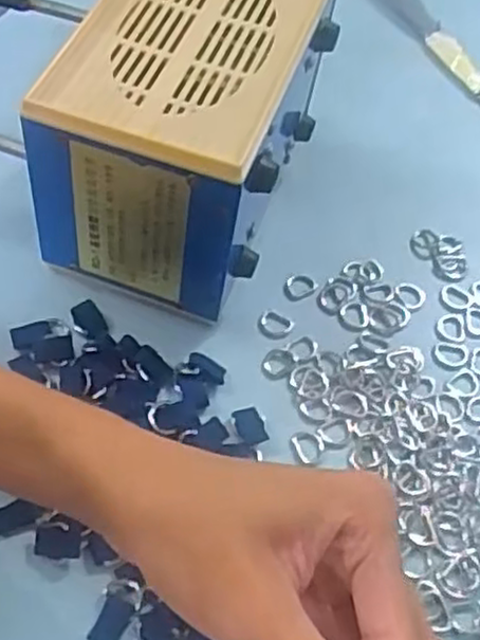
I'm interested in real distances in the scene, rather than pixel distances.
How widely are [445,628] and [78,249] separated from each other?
0.26 m

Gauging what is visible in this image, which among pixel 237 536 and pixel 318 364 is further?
pixel 318 364

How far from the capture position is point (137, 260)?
0.40 meters

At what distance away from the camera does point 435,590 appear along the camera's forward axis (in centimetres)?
35.7

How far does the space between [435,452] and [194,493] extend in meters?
0.18

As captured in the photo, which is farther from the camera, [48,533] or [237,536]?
[48,533]

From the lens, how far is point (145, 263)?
1.307 ft

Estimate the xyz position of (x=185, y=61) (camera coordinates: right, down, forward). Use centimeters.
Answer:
(-2.8, -12.8, 36.9)

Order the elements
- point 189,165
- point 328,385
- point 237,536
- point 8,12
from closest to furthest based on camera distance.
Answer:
point 237,536 → point 189,165 → point 328,385 → point 8,12

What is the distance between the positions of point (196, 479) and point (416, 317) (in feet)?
0.75

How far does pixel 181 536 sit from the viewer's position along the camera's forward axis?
9.58 inches

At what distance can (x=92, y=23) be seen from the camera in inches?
14.54

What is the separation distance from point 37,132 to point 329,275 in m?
0.19

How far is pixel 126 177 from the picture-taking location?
1.133 ft

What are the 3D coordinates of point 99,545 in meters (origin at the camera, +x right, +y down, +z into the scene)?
(-0.066, 0.105, 0.345)

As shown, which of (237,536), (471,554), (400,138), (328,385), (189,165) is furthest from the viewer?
(400,138)

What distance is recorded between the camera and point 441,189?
1.683ft

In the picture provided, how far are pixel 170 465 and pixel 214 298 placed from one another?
16.1 centimetres

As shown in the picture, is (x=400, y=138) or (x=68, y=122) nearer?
(x=68, y=122)

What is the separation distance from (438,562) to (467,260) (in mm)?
191

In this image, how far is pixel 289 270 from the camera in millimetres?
450

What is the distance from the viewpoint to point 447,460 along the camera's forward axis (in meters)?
0.40

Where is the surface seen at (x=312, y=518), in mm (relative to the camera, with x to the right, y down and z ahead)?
(23, 66, 252)
